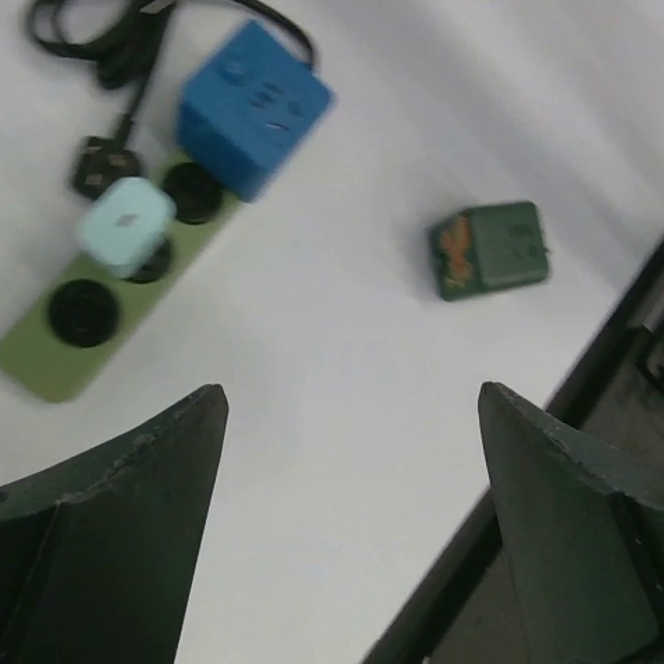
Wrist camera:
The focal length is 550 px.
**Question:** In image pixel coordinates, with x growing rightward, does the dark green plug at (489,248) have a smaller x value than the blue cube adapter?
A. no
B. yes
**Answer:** A

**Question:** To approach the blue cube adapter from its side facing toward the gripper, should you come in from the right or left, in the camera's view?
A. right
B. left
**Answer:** A

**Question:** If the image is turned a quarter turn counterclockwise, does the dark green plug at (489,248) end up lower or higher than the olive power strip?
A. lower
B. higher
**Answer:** B

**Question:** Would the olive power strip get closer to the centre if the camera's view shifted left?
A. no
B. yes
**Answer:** B

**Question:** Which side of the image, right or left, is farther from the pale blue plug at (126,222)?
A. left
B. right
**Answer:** B

